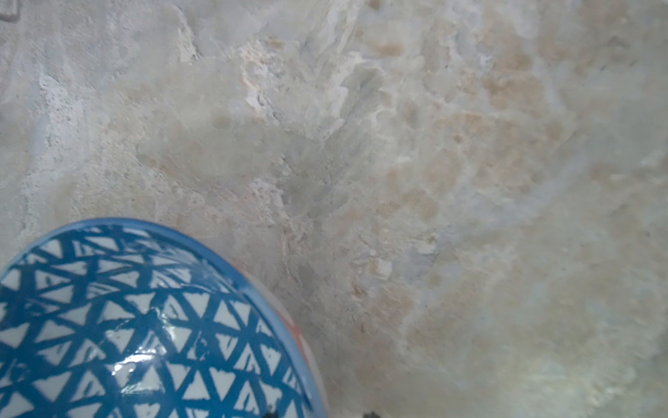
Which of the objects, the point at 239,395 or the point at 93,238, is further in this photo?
the point at 239,395

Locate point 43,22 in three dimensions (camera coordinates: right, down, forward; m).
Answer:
(-0.144, -0.085, 0.174)

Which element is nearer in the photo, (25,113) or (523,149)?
(523,149)

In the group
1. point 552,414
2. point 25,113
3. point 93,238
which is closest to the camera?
point 93,238

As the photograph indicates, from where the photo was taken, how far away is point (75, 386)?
11.4 cm

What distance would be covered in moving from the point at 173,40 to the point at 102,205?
7.7 centimetres

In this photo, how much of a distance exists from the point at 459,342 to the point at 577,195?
2.31 inches

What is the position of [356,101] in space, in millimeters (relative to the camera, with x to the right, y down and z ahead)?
(8, -37, 134)

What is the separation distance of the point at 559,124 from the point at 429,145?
0.134 feet

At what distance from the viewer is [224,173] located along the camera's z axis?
0.144 meters

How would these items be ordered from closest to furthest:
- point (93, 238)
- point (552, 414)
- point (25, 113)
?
point (93, 238) → point (552, 414) → point (25, 113)

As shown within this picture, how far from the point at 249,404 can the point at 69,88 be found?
0.161m

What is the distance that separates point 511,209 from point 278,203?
8.4 centimetres

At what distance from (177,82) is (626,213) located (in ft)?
0.567

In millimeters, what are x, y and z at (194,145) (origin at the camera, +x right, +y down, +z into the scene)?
(-60, -25, 149)

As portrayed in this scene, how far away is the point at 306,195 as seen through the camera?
13.5cm

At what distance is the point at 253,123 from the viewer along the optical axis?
0.470 ft

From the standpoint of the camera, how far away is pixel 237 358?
122 mm

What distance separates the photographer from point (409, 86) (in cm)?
13.0

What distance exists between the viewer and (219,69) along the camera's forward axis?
14.9cm

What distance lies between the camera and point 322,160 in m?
0.135

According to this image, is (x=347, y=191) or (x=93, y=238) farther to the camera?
(x=347, y=191)

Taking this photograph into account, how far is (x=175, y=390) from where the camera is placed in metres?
0.125
